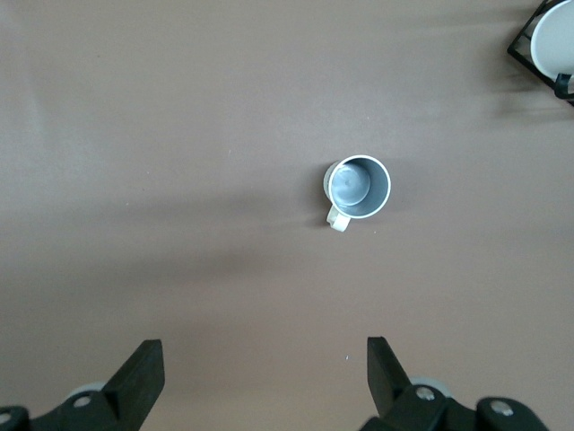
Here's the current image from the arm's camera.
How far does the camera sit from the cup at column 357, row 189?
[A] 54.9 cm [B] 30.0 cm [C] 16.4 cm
[A] 54.9 cm
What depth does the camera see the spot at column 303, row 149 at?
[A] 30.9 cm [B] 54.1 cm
[B] 54.1 cm
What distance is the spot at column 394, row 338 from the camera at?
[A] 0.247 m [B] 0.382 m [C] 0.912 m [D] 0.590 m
[D] 0.590 m
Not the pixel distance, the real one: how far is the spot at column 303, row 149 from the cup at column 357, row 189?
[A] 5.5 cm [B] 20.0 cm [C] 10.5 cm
[C] 10.5 cm
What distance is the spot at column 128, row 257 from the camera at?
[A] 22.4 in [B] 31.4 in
[A] 22.4 in
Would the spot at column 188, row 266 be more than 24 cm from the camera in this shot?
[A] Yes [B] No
[A] Yes
